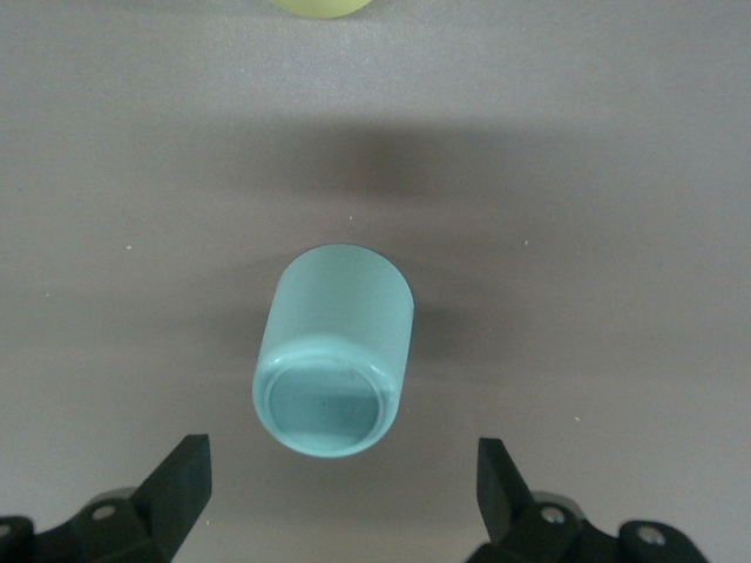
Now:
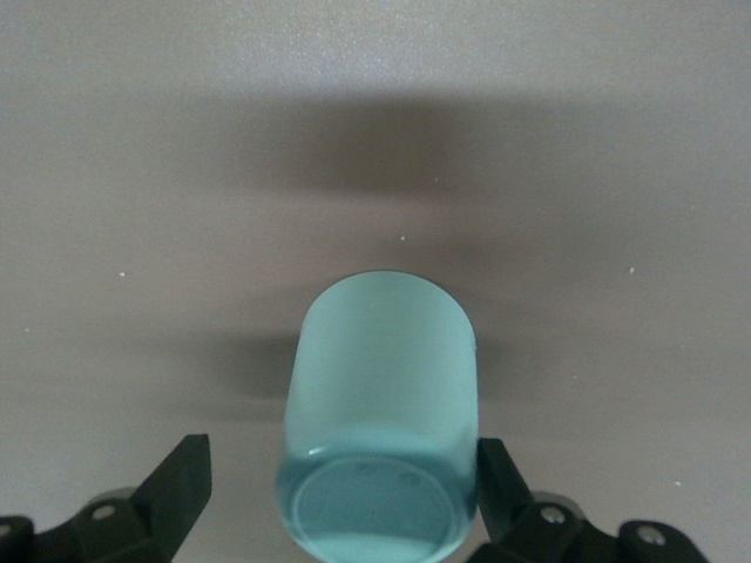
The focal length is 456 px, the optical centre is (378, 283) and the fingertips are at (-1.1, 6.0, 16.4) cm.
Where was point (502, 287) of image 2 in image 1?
[437, 259]
